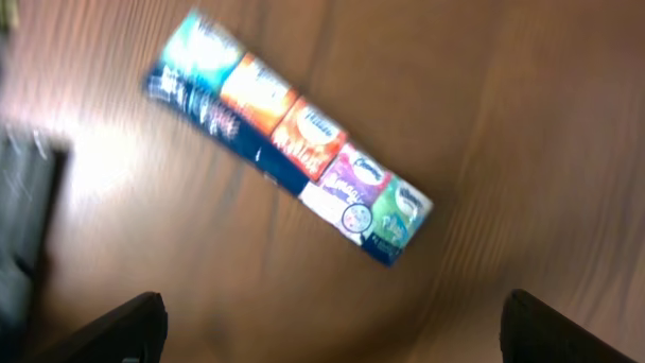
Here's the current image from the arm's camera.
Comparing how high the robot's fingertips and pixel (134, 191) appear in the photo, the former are lower.
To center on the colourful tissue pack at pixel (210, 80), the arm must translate left.
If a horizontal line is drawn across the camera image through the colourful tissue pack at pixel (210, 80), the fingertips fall below it.
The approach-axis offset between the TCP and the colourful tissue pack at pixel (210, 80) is 213 mm.
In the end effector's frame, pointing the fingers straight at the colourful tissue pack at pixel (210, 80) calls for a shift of 77 mm to the left and 31 mm up.
